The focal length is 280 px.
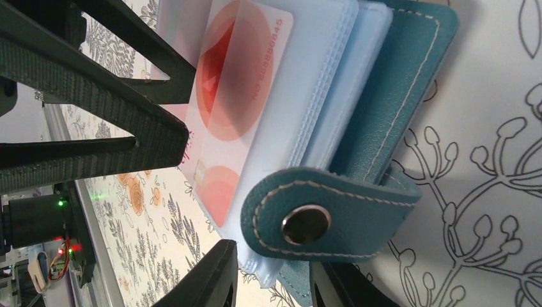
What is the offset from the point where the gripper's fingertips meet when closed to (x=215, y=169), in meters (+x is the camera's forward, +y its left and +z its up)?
(0.021, 0.026, 0.028)

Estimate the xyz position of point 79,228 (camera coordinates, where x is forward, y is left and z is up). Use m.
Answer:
(0.342, 0.242, -0.091)

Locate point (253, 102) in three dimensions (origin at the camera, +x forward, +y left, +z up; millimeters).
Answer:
(96, 7, 19)

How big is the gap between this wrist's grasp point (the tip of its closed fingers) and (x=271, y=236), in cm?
4.0

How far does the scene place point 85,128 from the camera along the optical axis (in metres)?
0.333

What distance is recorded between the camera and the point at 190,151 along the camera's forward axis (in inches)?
5.26

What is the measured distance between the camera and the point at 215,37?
0.114 m

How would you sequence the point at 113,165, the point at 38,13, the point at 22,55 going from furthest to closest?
1. the point at 38,13
2. the point at 113,165
3. the point at 22,55

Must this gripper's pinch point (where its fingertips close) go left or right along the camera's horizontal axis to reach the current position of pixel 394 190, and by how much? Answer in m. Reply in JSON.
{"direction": "right", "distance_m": 0.028}

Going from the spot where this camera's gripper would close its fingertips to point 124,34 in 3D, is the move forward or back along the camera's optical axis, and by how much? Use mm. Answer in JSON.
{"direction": "forward", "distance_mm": 23}

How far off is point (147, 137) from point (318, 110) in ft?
0.174

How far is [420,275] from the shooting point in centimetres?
7.6

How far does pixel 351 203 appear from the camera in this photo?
6.1 centimetres

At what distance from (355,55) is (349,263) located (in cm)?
5.4

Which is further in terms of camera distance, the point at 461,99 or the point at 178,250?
the point at 178,250

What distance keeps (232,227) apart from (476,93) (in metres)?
0.089

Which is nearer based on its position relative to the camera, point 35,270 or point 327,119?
point 327,119

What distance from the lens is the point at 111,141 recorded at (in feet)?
0.283

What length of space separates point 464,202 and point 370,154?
2.5cm

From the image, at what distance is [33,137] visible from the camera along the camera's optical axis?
1.936 feet

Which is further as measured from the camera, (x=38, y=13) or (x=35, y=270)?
(x=35, y=270)

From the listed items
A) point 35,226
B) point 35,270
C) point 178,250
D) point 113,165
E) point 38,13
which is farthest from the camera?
point 35,270

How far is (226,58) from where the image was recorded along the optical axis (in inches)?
4.23

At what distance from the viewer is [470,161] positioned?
2.63 inches

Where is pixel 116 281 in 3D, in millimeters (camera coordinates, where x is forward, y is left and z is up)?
(288, 165, -132)

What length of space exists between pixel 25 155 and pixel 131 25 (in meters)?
0.069

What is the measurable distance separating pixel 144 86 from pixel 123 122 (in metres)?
0.059
